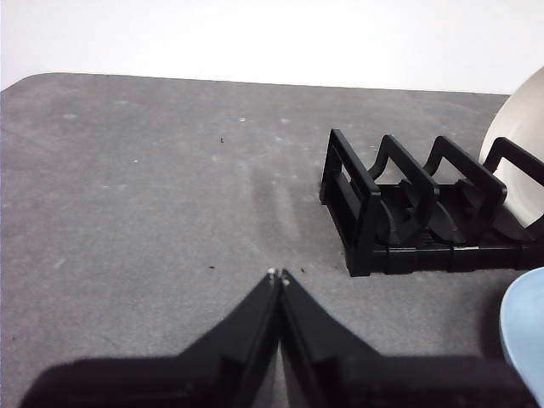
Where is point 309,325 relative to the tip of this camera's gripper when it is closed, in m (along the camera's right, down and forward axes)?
(0.007, 0.002, -0.042)

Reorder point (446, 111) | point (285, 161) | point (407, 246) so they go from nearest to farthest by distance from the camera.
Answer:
point (407, 246) < point (285, 161) < point (446, 111)

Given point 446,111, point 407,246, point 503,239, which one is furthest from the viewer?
point 446,111

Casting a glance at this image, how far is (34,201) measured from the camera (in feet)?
1.169

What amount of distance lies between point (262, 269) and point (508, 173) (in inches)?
11.03

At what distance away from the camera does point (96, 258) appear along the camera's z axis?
0.986 ft

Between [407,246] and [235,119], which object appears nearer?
[407,246]

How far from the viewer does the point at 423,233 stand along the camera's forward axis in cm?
34.0

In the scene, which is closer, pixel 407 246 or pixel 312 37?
pixel 407 246

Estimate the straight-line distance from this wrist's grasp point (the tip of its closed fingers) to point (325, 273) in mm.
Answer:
185

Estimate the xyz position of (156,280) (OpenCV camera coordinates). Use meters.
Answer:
(-0.090, 0.057, 0.286)

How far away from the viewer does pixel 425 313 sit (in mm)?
285

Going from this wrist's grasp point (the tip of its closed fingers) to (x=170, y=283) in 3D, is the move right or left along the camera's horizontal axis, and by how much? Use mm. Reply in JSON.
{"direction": "left", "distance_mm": 80}

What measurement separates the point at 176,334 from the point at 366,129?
0.438 meters

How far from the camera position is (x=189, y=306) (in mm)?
270

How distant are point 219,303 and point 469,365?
23.4 centimetres

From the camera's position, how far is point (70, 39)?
682 millimetres

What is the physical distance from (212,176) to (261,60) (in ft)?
1.303

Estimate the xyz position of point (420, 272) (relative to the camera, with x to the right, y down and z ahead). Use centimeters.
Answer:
(11.8, 5.7, 32.2)

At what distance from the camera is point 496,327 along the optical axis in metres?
0.279

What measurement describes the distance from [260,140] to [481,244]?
0.299 metres

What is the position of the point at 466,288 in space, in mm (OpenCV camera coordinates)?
(150, 67, 311)

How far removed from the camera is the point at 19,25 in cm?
65.9

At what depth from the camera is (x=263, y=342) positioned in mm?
93

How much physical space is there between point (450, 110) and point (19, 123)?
2.221 ft

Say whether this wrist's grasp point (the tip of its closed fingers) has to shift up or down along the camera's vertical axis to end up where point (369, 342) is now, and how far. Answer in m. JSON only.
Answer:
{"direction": "down", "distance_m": 0.065}

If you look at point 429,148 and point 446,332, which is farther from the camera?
point 429,148
